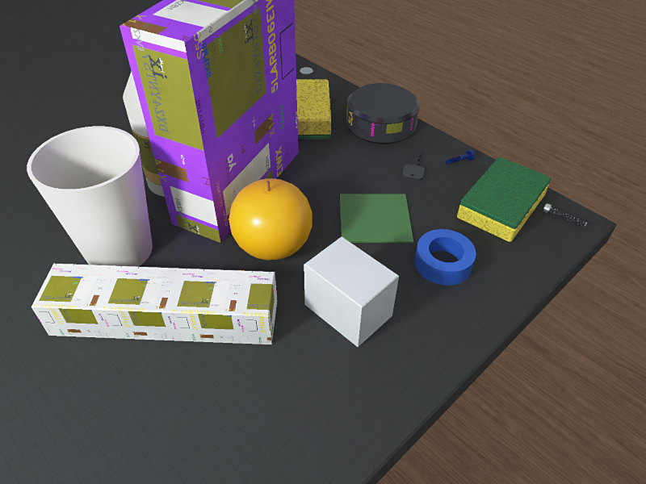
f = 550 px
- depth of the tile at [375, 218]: 54.9 centimeters
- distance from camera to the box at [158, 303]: 42.5 centimeters
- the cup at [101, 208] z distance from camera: 43.0 centimeters
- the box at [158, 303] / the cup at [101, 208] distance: 8.8 centimeters
